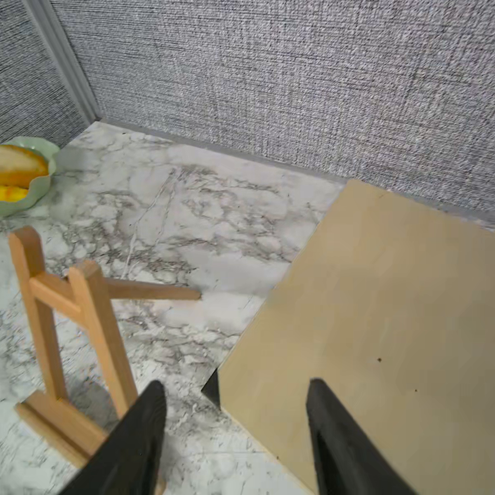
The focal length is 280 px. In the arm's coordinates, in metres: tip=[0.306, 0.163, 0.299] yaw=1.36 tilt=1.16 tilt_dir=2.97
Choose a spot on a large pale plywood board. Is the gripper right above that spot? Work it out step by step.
Large pale plywood board: at (387, 308)
Going straight down, the gripper lands at: (260, 462)
Error right in the picture ≈ 0.194 m
Error up in the picture ≈ 0.168 m
Picture right, in the arm's axes = (cos(yaw), sin(yaw)) = (cos(1.36), sin(1.36)) = (0.209, 0.978)
Picture up, in the arm's axes = (-sin(yaw), cos(yaw)) = (-0.978, 0.209)
Move = error right * picture right + error up * picture up = 0.194 * (0.209, 0.978) + 0.168 * (-0.978, 0.209) = (-0.124, 0.225) m
Target = tip + move = (0.306, 0.163) + (-0.124, 0.225) = (0.182, 0.388) m
Distance to move = sqrt((-0.124)^2 + 0.225^2) = 0.257 m
Lined up (within 0.02 m)? 0.257 >= 0.02, so no
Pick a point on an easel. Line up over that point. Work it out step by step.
Easel: at (98, 318)
Going straight down, the gripper lands at: (260, 462)
Error right in the picture ≈ -0.104 m
Error up in the picture ≈ 0.063 m
Picture right, in the arm's axes = (cos(yaw), sin(yaw)) = (cos(1.36), sin(1.36)) = (0.209, 0.978)
Picture up, in the arm's axes = (-sin(yaw), cos(yaw)) = (-0.978, 0.209)
Move = error right * picture right + error up * picture up = -0.104 * (0.209, 0.978) + 0.063 * (-0.978, 0.209) = (-0.083, -0.089) m
Target = tip + move = (0.306, 0.163) + (-0.083, -0.089) = (0.223, 0.074) m
Distance to move = sqrt((-0.083)^2 + (-0.089)^2) = 0.122 m
Lined up already (within 0.02 m)? 0.122 >= 0.02, so no
